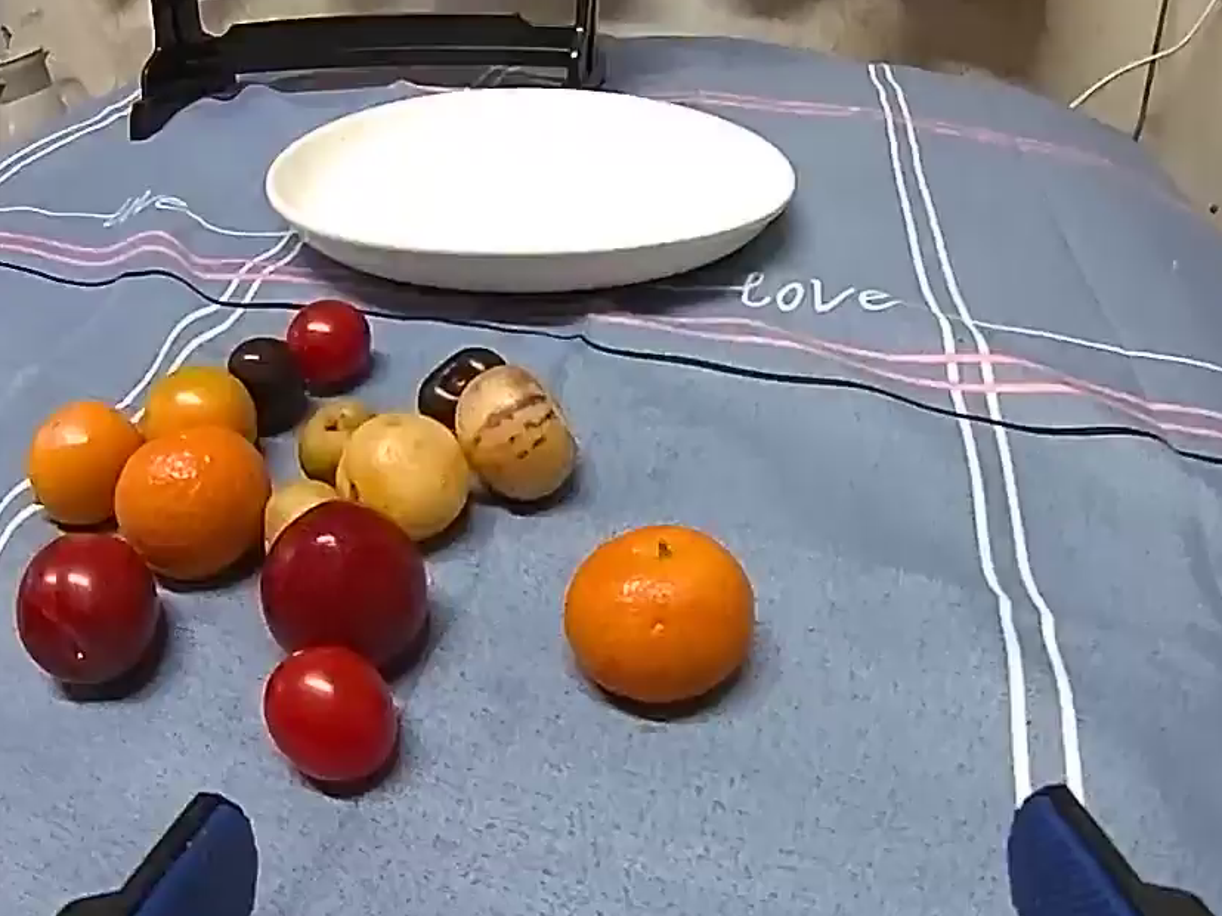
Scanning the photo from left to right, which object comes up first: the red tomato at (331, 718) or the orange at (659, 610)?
The red tomato.
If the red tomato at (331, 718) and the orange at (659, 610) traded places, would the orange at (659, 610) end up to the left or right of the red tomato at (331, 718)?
Left.
